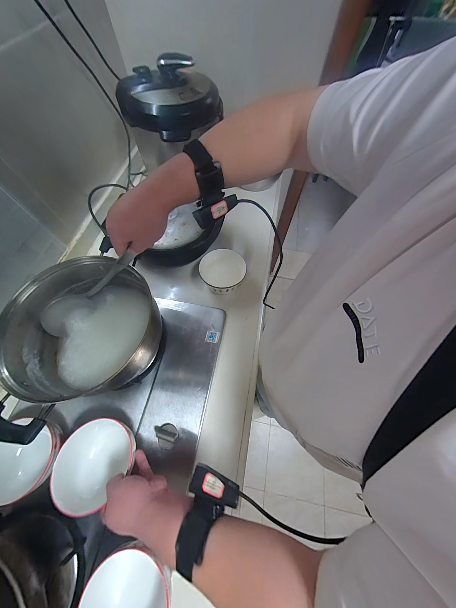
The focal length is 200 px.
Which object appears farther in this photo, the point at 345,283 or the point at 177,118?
the point at 177,118

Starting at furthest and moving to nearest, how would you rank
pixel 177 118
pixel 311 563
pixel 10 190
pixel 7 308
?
pixel 177 118, pixel 10 190, pixel 7 308, pixel 311 563

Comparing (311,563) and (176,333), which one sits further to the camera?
(176,333)

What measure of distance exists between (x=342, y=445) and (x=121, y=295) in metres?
0.48

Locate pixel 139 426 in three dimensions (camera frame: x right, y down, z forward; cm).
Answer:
(-19.4, 26.8, 43.6)

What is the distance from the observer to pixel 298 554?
9.12 inches

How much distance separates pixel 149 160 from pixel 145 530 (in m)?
0.85

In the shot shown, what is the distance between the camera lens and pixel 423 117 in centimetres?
17.0

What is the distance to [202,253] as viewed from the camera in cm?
59.3

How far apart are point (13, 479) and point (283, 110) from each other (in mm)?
726

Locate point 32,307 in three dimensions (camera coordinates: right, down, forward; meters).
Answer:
(-0.362, 0.006, 0.370)

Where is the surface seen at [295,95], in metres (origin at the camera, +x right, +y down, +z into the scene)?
(0.088, -0.271, 0.260)

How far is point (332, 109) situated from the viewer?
0.733 feet

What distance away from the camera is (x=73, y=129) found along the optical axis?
0.59 m

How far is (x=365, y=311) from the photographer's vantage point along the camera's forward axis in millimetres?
207

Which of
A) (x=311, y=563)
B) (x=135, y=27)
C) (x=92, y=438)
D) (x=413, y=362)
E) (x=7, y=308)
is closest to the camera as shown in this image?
(x=413, y=362)

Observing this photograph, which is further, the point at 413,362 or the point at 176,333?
the point at 176,333

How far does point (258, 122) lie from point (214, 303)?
392 mm

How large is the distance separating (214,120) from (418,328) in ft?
2.26

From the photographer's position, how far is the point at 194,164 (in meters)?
0.26

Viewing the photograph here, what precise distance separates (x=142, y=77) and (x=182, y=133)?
15.5 cm

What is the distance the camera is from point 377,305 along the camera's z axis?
194 mm

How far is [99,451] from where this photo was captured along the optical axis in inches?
14.63
